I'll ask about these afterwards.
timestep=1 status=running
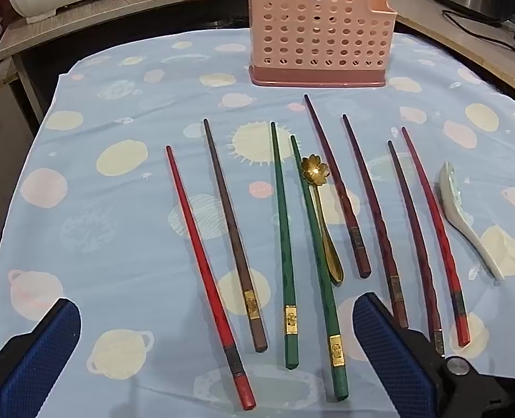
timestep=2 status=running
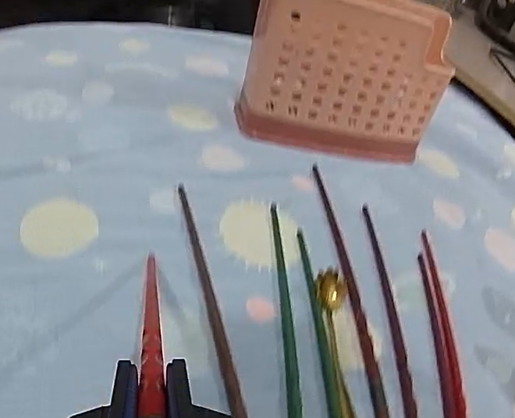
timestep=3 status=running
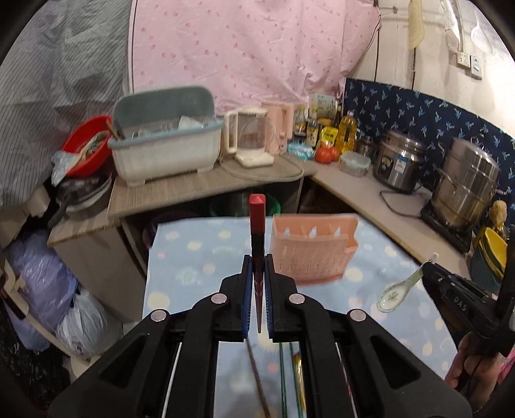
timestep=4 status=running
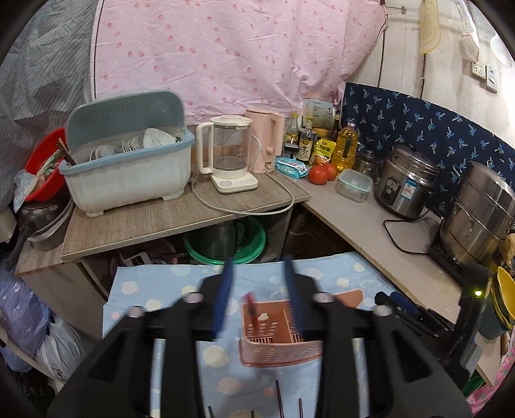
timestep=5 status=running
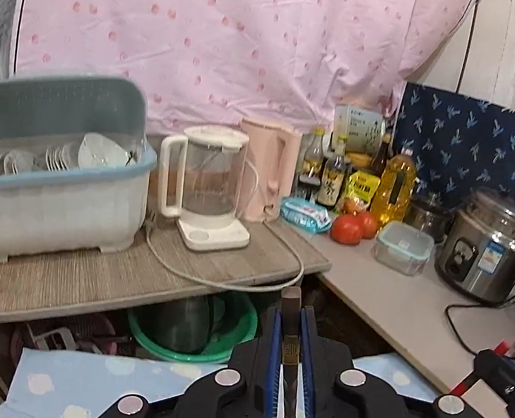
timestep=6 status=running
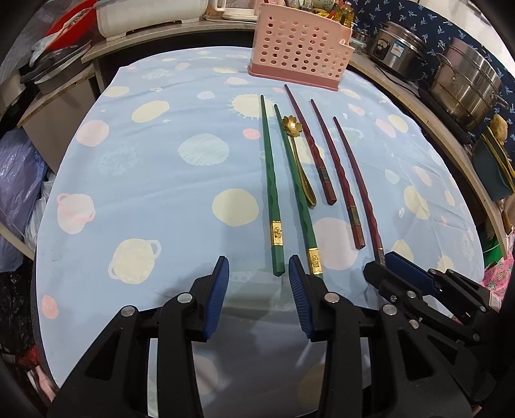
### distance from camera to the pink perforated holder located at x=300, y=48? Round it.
Approx. 25 cm.

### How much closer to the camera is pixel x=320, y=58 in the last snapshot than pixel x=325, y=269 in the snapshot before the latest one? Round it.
43 cm.

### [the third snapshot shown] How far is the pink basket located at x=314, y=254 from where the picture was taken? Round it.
Approx. 36 cm.

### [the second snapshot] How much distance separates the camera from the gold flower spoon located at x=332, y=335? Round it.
Approx. 29 cm.

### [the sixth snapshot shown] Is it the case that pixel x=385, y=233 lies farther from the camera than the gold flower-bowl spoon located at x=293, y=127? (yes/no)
No.

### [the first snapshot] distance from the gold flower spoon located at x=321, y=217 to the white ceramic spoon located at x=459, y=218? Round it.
Approx. 12 cm.

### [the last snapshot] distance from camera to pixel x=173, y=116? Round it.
Approx. 20 cm.

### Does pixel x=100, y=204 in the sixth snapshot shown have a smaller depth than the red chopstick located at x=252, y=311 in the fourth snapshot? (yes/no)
Yes.

